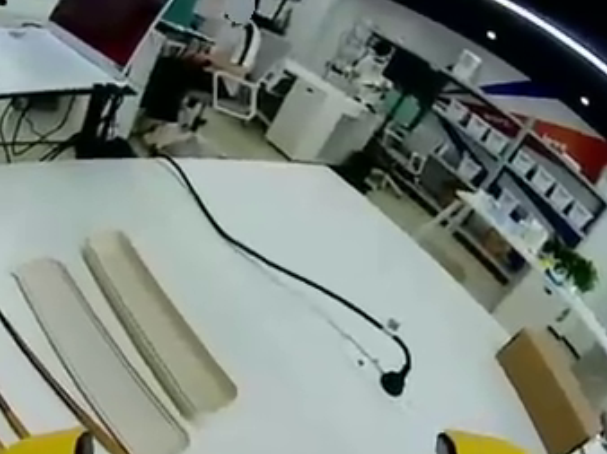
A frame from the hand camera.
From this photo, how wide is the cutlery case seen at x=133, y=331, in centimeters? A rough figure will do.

5 cm

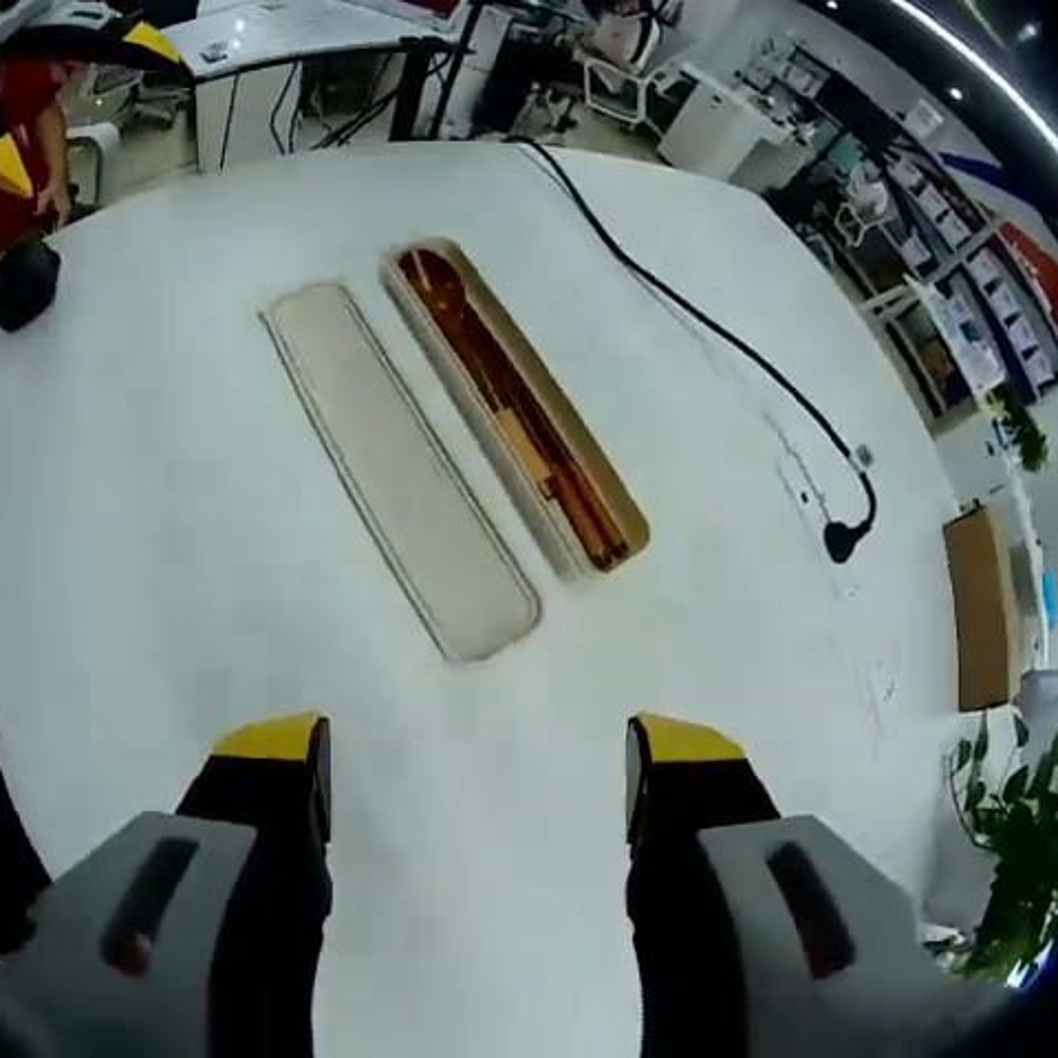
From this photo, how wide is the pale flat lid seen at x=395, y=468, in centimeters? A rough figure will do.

6 cm

